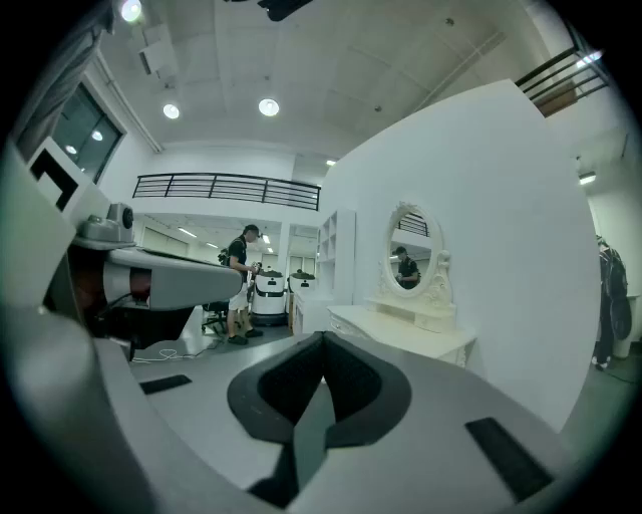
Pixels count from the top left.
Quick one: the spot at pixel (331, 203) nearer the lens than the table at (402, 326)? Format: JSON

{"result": false}

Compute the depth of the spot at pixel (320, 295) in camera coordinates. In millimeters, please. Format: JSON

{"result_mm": 2043}

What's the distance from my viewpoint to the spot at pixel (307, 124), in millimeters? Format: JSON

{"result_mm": 3493}

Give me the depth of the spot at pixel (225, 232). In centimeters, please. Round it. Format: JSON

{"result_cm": 438}

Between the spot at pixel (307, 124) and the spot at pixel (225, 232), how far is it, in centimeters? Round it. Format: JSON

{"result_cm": 414}

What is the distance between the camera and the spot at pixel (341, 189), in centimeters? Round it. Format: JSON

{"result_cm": 247}

